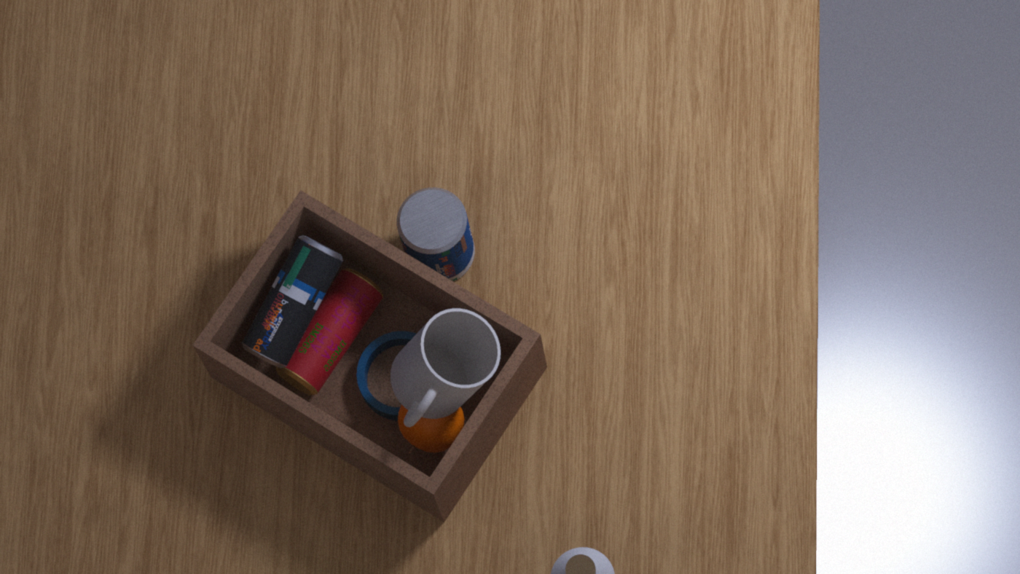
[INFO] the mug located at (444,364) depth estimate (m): 3.22
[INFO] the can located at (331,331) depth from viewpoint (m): 3.27
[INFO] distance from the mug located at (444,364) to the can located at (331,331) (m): 0.14
